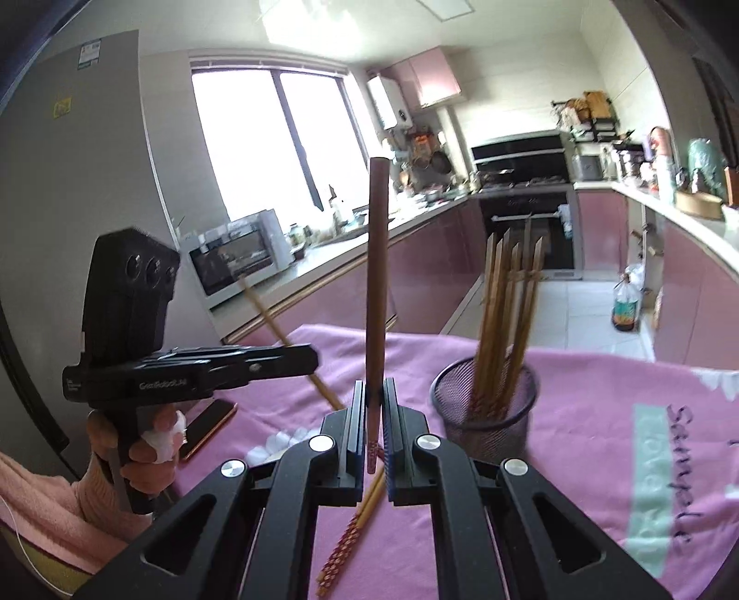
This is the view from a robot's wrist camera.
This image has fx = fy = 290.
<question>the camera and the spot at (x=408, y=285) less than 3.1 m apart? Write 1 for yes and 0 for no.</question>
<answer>1</answer>
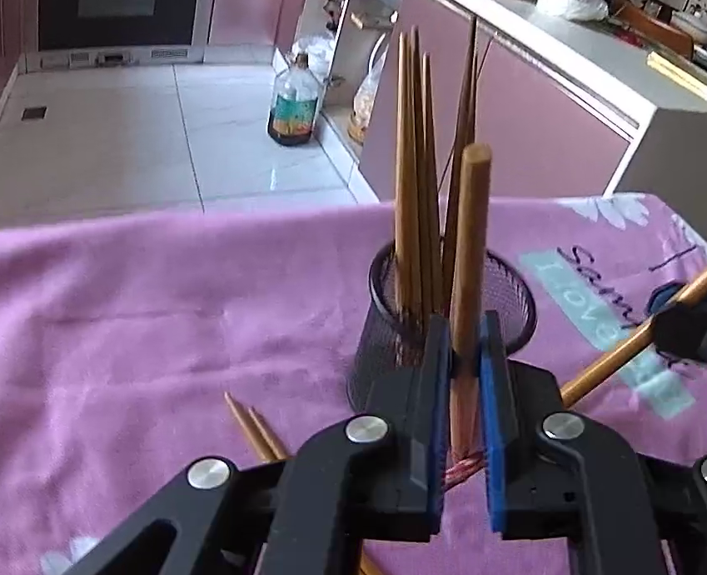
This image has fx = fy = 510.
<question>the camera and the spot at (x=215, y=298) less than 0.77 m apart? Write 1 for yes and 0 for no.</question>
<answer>1</answer>
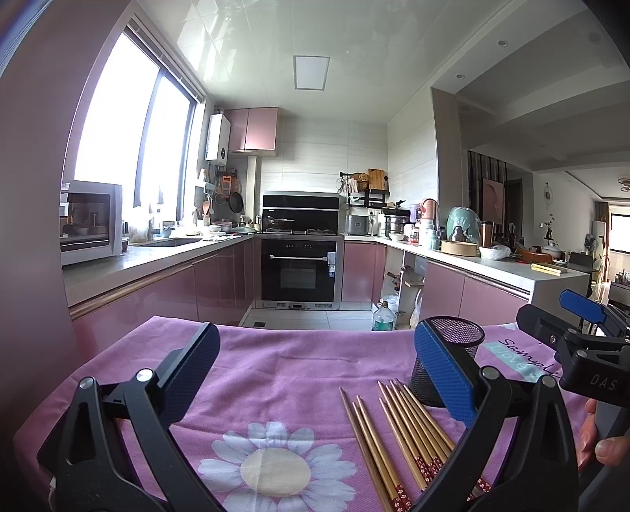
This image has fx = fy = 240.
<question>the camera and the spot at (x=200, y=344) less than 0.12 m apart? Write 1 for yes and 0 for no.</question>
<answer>1</answer>
